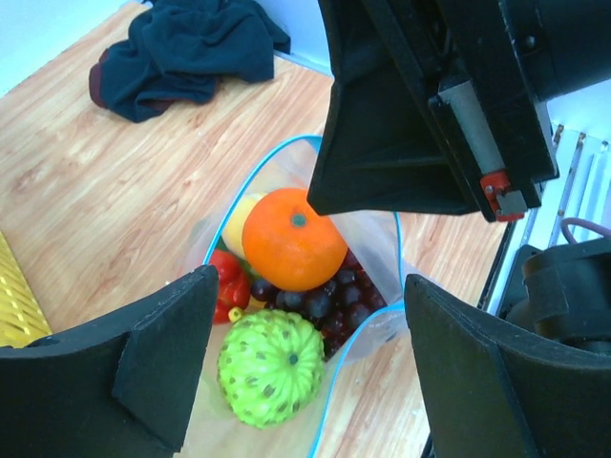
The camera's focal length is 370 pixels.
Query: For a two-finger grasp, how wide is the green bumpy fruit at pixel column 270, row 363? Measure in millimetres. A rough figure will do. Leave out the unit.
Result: 71
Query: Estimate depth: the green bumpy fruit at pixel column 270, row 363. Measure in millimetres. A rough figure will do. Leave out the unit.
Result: 236
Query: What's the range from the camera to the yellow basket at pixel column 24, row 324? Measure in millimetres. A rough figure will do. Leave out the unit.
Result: 316
